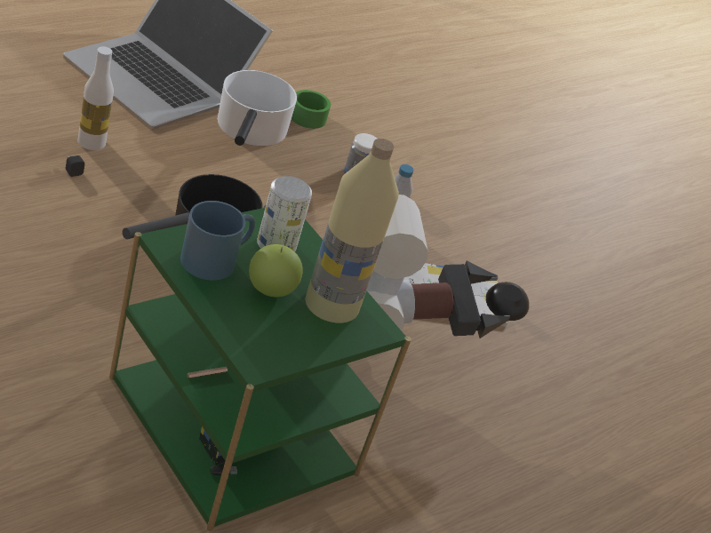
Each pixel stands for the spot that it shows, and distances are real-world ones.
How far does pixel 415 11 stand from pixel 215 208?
176.0 cm

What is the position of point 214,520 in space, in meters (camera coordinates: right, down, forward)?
(-0.223, 0.401, 1.950)

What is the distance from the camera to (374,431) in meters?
2.060

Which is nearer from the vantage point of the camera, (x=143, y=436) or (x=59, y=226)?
(x=143, y=436)

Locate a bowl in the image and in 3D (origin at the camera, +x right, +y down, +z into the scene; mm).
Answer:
(507, 300), at (288, 65, 2328)

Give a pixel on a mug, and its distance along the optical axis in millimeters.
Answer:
[211,249], 1880 millimeters

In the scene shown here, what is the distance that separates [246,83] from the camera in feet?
9.494

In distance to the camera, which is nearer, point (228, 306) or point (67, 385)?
point (228, 306)

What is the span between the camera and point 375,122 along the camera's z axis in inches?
118.94

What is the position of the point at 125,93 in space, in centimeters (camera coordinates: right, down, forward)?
(-52.5, -39.5, 282.2)

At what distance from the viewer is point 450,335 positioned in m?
2.480

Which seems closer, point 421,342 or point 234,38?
point 421,342

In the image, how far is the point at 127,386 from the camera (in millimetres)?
2136

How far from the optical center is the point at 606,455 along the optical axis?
232.9cm

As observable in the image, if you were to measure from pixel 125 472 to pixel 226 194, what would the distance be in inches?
29.09

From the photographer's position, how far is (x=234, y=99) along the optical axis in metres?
2.903

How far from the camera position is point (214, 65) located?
2.921 m

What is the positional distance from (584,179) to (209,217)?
137.9 cm

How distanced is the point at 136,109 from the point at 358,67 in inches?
26.48
